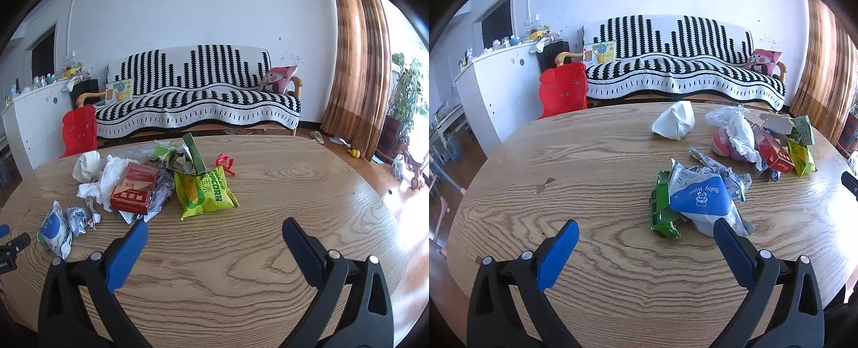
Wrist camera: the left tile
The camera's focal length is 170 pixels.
- the red box at (135, 191) distance from lens: 211 millimeters.
- the surface at (187, 52) distance from lens: 1185 millimeters.
- the yellow popcorn bag at (204, 192) distance from lens: 224 millimeters.
- the surface at (216, 127) distance from lens: 1003 millimeters.
- the surface at (146, 45) distance from lens: 1162 millimeters.
- the surface at (330, 130) distance from lens: 1702 millimeters.
